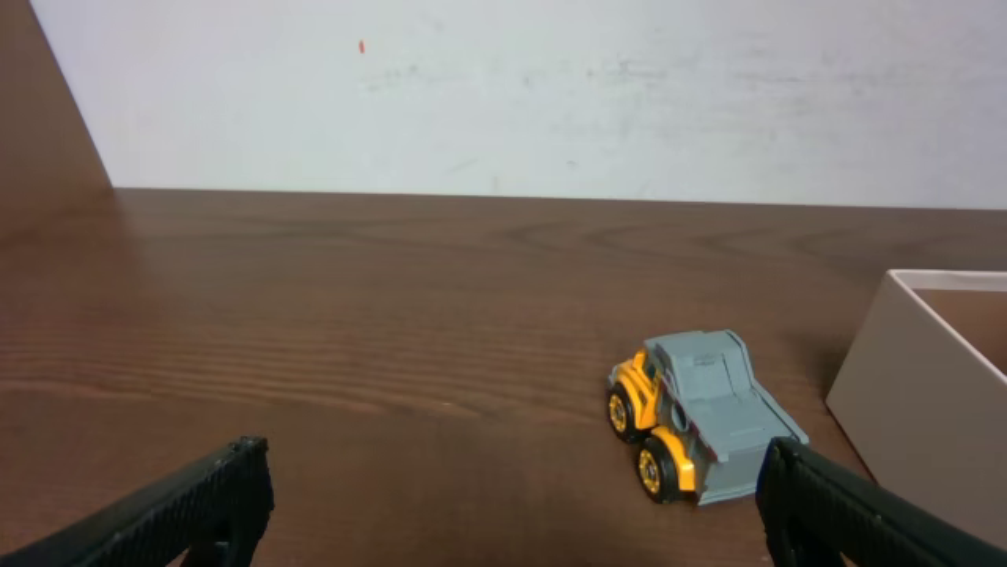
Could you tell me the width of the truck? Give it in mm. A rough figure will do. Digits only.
76
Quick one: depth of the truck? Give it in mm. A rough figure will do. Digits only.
246
